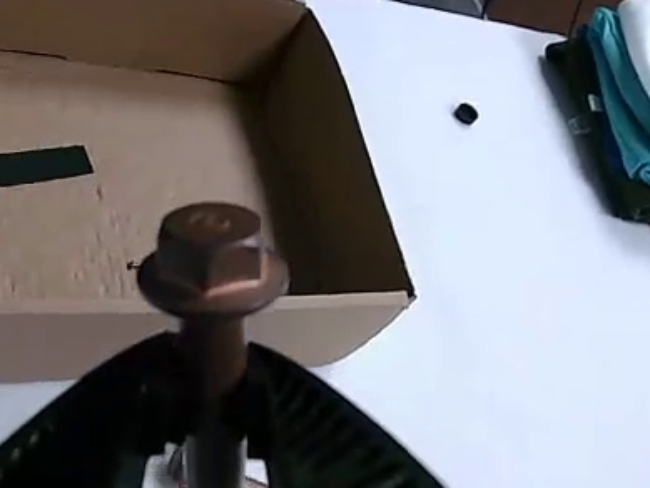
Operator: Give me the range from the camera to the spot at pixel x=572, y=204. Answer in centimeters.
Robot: 55.0 cm
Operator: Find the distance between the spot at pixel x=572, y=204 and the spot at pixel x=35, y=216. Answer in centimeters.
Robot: 37.2 cm
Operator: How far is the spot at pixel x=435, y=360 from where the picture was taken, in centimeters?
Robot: 40.8 cm
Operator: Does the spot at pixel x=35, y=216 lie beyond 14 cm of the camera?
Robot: Yes
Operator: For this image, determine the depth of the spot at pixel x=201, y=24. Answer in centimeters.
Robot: 39.7 cm
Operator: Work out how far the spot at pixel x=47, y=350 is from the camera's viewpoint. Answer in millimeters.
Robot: 266 mm
